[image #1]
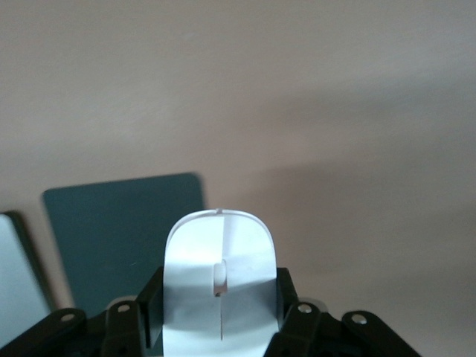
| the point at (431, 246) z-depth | 29.1 cm |
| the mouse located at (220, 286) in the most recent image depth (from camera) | 13.1 cm |
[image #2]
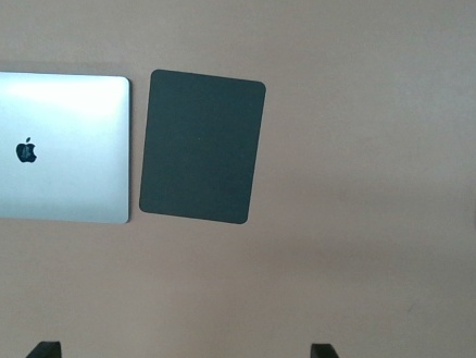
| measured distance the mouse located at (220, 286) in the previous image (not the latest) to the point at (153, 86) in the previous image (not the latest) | 19.7 cm |
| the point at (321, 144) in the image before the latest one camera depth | 26.9 cm |
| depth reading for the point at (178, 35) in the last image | 59.3 cm |
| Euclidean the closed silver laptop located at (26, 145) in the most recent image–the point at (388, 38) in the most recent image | 53.4 cm |
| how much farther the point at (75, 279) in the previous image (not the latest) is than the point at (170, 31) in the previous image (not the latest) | 5.4 cm |
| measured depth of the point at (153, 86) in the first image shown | 25.8 cm |
